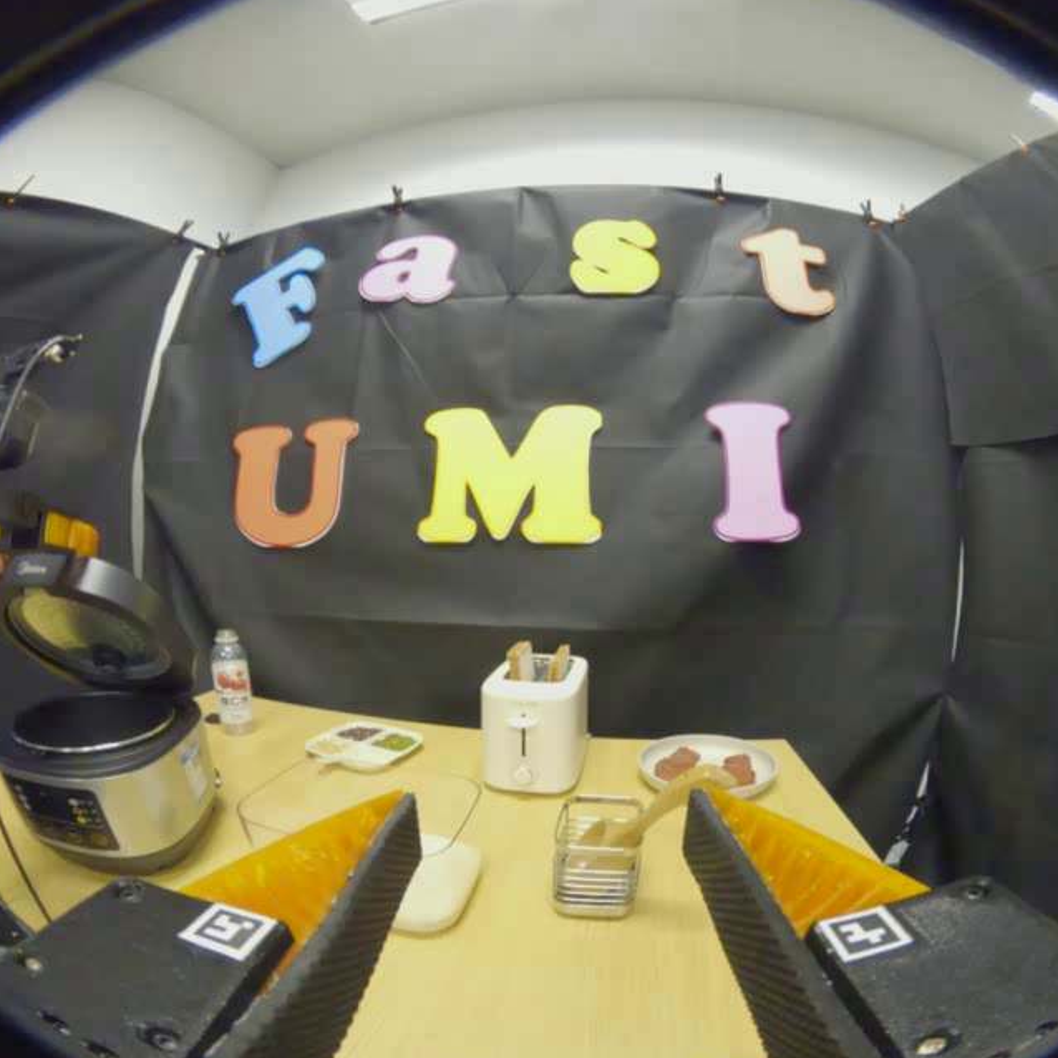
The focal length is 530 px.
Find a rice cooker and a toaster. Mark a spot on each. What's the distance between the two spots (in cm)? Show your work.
Rice cooker: at (126, 775), depth ~ 32.5 cm
Toaster: at (533, 712), depth ~ 63.0 cm
Difference in the image plane ~ 35.0 cm
Depth difference = 63.0 - 32.5 = 30.5 cm
Total distance = sqrt(difference in the image plane**2 + depth difference**2) = sqrt(35.0**2 + 30.5**2) = 46.4 cm
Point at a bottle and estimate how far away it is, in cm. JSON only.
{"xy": [231, 659], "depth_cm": 73.5}
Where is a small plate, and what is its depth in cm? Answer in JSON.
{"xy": [717, 745], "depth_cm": 77.3}
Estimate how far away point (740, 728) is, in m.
0.921
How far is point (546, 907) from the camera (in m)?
0.400
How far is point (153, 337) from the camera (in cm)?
80.9
